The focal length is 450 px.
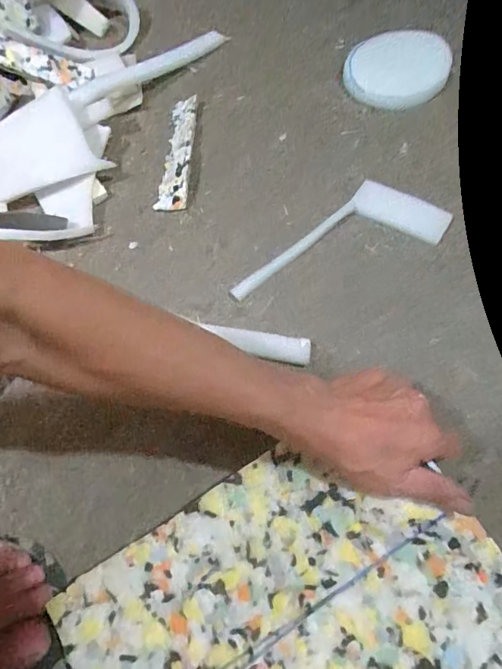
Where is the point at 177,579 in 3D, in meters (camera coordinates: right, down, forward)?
(-0.056, 0.185, 0.342)

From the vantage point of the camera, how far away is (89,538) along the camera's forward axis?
1.313 feet

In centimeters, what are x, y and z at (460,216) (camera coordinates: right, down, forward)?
(24.8, -14.0, 53.5)

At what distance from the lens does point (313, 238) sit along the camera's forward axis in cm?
53.2

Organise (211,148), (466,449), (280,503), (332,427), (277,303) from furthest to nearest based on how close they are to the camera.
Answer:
(211,148), (277,303), (466,449), (280,503), (332,427)

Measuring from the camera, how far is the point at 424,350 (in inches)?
18.49

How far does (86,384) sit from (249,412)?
0.339ft

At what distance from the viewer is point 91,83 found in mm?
611

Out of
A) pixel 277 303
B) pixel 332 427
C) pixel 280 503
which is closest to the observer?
pixel 332 427

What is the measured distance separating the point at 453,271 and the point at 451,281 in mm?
14

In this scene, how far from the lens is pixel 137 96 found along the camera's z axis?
652 millimetres

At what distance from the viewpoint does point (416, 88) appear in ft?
2.146

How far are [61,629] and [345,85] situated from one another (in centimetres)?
71.4

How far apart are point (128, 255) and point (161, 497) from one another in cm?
28.2

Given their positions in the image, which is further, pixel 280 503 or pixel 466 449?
pixel 466 449

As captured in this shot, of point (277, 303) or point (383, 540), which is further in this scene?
point (277, 303)

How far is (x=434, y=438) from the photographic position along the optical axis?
323 mm

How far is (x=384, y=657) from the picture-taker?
1.017 feet

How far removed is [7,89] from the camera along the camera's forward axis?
61.4cm

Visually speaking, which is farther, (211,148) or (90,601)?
(211,148)

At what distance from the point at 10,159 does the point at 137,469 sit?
0.419m

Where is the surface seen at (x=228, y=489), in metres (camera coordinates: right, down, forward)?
(-0.018, 0.125, 0.365)

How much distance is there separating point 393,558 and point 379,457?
80 mm
